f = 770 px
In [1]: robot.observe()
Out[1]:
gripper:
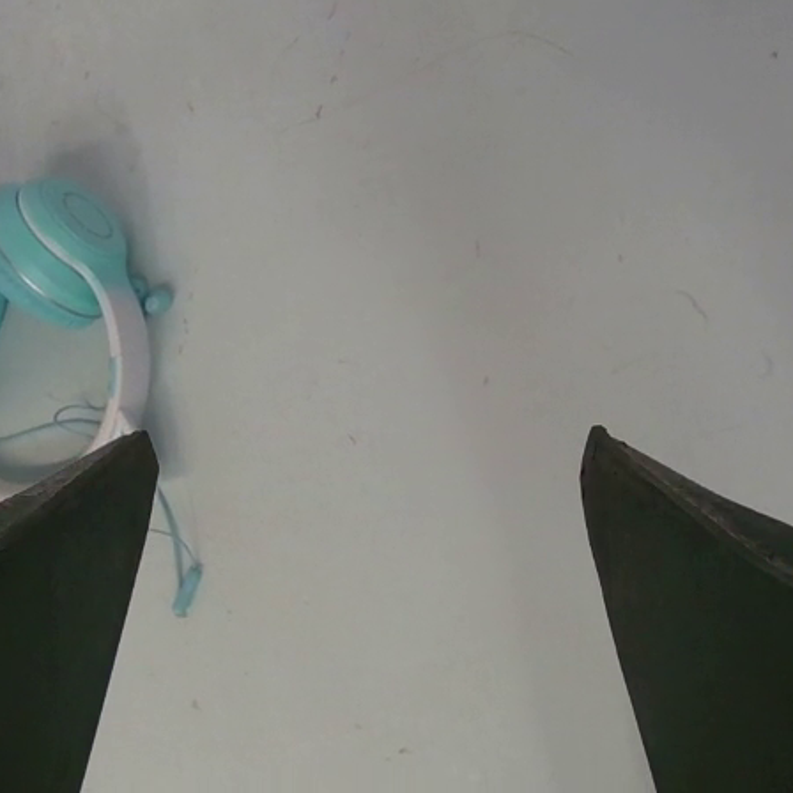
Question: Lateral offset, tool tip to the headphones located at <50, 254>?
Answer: It's 0.168 m left.

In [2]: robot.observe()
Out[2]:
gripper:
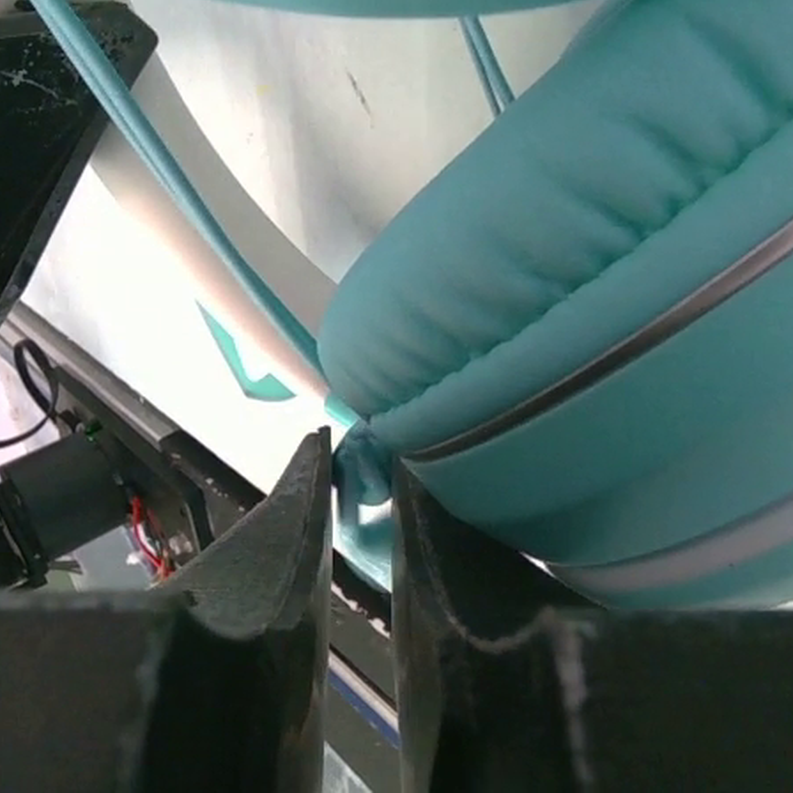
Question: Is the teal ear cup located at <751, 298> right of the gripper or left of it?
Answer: Confirmed: right.

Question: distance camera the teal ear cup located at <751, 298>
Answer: Roughly 0.076 m.

